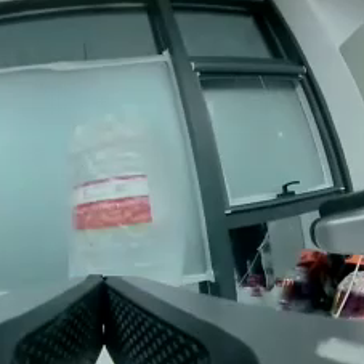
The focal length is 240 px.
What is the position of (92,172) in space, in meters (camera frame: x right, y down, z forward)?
(-0.177, -0.018, 0.460)

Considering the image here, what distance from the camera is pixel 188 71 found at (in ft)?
4.100

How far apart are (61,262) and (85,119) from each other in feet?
2.311

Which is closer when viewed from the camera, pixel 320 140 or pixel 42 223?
pixel 42 223

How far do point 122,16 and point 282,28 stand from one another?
1.178m

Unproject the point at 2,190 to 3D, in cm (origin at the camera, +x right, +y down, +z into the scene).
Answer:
(-81.4, 5.3, 90.7)

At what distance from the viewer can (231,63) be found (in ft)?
4.466

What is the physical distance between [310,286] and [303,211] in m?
0.530

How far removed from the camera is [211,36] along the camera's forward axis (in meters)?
1.597

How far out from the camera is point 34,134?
100.6 cm

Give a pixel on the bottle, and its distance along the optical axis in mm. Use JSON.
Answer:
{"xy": [111, 196], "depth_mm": 458}

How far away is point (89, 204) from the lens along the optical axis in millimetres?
463

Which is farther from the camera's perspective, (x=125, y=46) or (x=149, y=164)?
(x=125, y=46)

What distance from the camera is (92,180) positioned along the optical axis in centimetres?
46.1

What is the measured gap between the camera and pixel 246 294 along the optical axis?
67.12 inches

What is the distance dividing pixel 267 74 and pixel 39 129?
4.507 feet

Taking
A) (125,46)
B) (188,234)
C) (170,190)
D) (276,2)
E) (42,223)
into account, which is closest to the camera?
(170,190)

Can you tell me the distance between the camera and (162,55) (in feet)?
4.318
